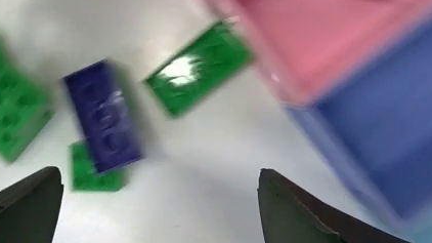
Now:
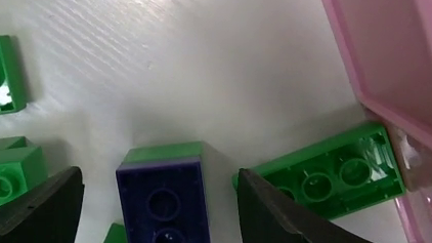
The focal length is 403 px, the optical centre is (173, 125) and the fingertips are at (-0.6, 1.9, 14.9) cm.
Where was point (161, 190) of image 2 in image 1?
[90, 83]
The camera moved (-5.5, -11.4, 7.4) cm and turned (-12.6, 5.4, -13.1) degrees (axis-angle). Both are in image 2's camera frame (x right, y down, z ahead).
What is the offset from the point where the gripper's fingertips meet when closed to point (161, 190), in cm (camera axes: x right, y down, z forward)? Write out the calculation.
In image 1: (90, 83)
Lens distortion: small
Without the rotation = (90, 83) rotated by (12.6, -5.4, 13.1) degrees = (67, -36)
Parallax in y = -36 - 190 = -226 px
Pixels from centre = -36 - 125 = -161 px
Depth = (focal length * move down - pixels from centre * move ahead) / parallax = (403 * (-11.4) - (-161) * 7.4) / (-226) = (-4594.2 - (-1191.4)) / (-226) = -3402.8 / (-226) = 15.1 cm
Right of the camera = (x - centre x) * depth / focal length = (161 - 173) * 15.1 / 403 = -0.4 cm
Down from the camera = (y - centre y) * depth / focal length = (190 - 125) * 15.1 / 403 = 2.4 cm
Offset = (right, down, depth) - fingertips = (-0.4, 2.4, 15.1) - (-0.6, 1.9, 14.9) = (0.2, 0.5, 0.2) cm
Would closing now pinch that exact spot? yes
